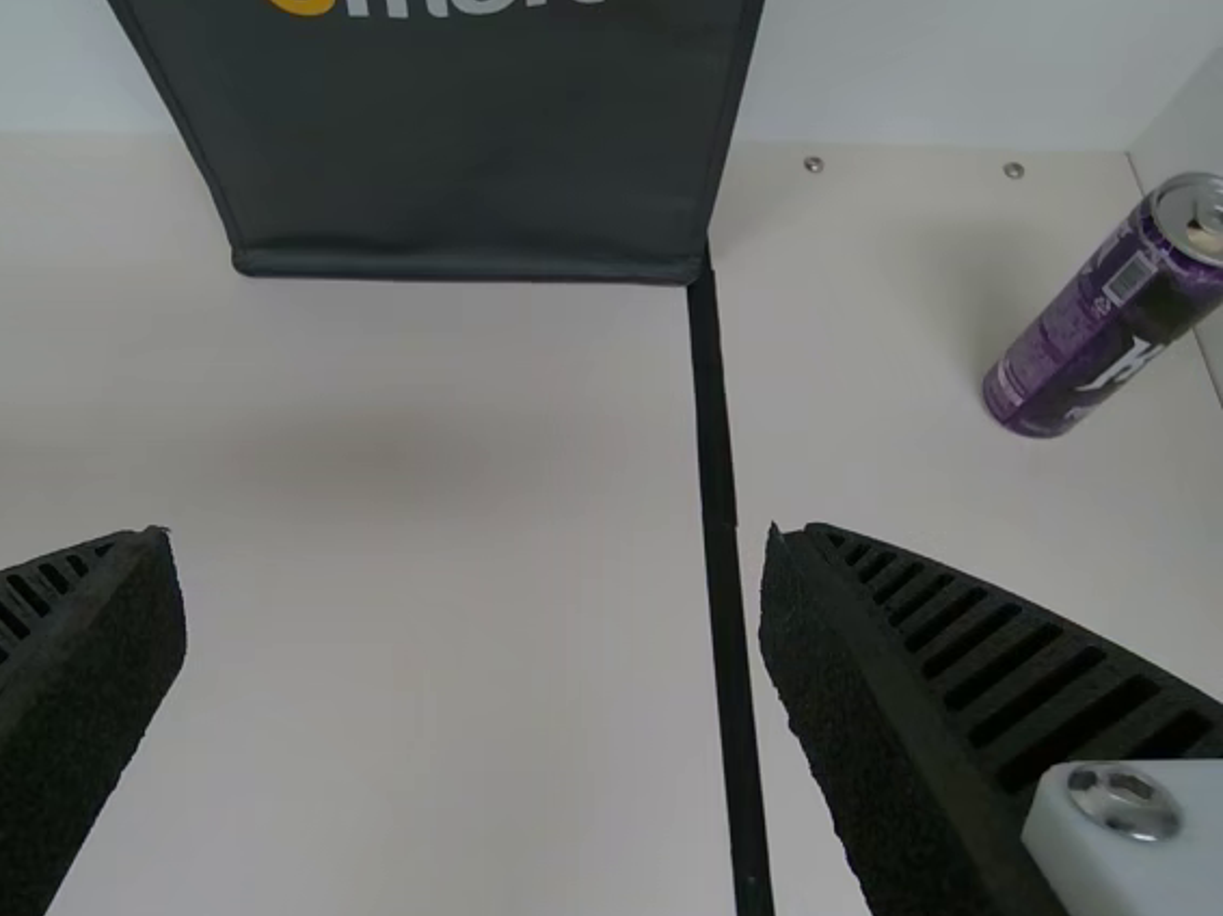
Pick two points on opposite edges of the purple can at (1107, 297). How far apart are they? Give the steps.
Real size ≈ 5.6 cm
Opposite edges: (1079, 268), (1161, 351)
Apparent size = √((1161 − 1079)² + (351 − 268)²) = 117 px
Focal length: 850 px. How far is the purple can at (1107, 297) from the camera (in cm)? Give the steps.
Distance = focal length × real size ÷ apparent size = 850 × 5.6 ÷ 117 = 40.7 cm
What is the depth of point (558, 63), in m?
0.401
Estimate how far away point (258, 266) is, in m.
0.528
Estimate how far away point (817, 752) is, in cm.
9.5
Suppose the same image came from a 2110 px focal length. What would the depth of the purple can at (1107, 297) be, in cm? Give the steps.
Distance = focal length × real size ÷ apparent size = 2110 × 5.6 ÷ 117 = 101.0 cm
